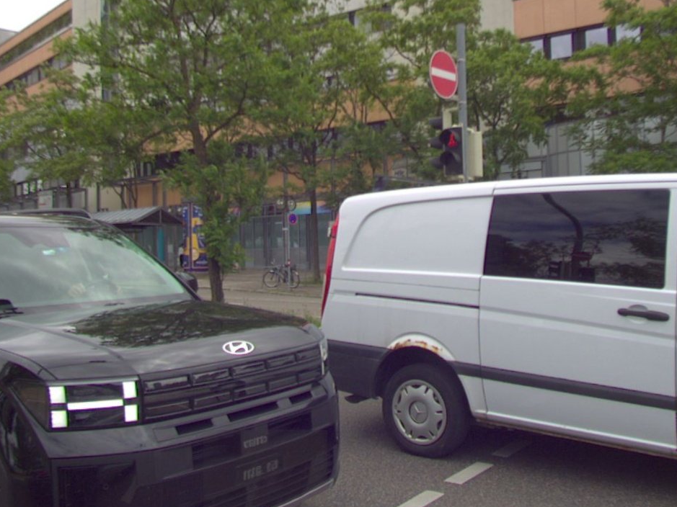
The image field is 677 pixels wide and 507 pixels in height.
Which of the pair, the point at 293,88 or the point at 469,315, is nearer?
the point at 469,315

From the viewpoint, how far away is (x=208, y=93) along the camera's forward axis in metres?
12.4

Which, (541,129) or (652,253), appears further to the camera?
(541,129)

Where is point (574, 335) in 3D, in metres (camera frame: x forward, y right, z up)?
(4.31, 1.39, -0.47)

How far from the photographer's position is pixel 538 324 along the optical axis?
447cm

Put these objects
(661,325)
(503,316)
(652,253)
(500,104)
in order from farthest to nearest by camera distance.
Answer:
(500,104) → (652,253) → (503,316) → (661,325)

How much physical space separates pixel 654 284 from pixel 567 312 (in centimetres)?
98

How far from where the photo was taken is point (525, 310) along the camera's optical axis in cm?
454

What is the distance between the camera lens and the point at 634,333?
414 cm

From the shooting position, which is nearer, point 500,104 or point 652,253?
point 652,253

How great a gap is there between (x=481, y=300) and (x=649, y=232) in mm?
1517

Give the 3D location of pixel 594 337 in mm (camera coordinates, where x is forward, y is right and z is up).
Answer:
(4251, 1486, -473)

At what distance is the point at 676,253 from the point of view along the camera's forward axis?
211 inches

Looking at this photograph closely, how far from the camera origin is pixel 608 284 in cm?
431

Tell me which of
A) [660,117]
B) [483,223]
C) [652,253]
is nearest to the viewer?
[652,253]

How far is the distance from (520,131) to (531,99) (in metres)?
2.62

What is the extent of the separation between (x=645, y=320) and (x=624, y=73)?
29640mm

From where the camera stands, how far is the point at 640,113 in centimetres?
2969

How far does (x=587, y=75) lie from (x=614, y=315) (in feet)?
79.8

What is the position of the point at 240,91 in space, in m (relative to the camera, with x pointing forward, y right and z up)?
(11.94, -1.64, 2.65)

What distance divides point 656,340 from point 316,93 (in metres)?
8.21

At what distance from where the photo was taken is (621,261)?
5188mm

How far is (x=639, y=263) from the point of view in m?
5.20
